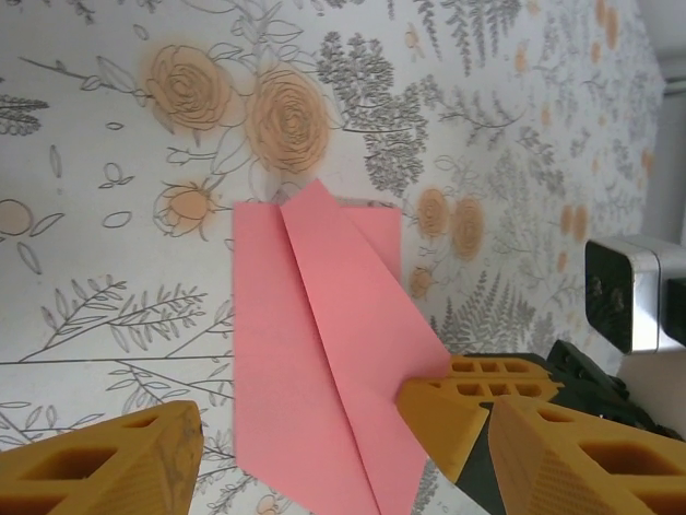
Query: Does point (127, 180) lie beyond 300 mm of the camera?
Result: No.
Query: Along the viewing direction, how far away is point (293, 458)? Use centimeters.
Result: 18.6 cm.
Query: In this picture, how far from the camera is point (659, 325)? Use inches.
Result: 6.3 in.
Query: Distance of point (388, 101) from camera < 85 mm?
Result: No.
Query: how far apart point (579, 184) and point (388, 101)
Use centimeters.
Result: 28.7 cm.
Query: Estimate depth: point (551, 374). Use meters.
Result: 0.189 m.
